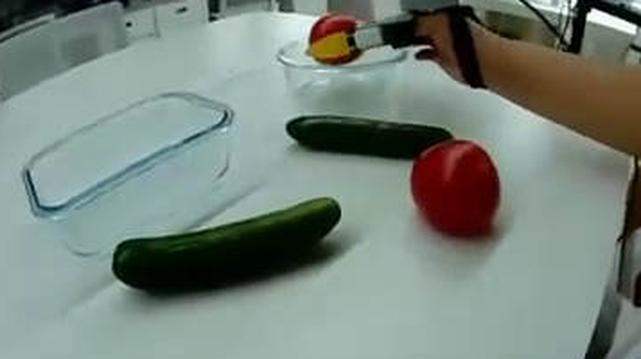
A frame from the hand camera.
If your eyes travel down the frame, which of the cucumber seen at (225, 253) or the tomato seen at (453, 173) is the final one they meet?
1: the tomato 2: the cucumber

2

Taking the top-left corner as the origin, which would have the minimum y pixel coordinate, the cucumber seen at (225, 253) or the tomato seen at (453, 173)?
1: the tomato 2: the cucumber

1

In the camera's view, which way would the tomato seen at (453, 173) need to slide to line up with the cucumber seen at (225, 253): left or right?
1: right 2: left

2

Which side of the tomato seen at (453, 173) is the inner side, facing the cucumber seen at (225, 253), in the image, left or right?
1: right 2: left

2

